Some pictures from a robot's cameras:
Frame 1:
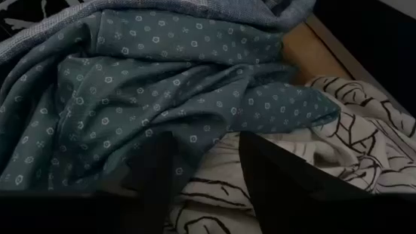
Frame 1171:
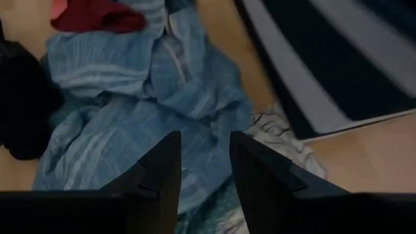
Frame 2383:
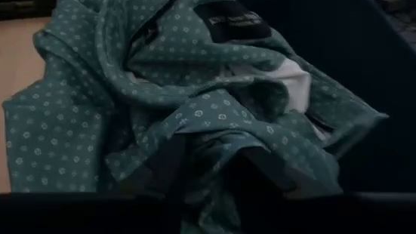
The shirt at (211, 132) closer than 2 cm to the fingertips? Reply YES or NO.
YES
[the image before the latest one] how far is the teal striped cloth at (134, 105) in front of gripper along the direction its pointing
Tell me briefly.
Around 14.3 cm forward.
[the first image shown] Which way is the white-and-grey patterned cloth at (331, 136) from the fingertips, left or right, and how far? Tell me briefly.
10.0 cm right.
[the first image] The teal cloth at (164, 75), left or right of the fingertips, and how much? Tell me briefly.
Close to 1.8 cm left.
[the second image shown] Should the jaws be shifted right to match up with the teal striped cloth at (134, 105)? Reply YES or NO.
NO
